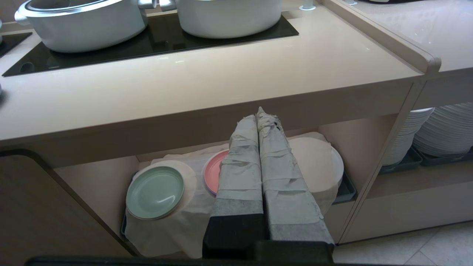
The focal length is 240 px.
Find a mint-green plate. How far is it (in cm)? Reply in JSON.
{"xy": [155, 193], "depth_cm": 78.7}
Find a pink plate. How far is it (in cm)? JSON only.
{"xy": [212, 165], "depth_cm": 84.3}
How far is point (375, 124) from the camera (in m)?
0.63
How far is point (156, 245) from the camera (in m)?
0.78
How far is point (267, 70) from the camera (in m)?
0.51
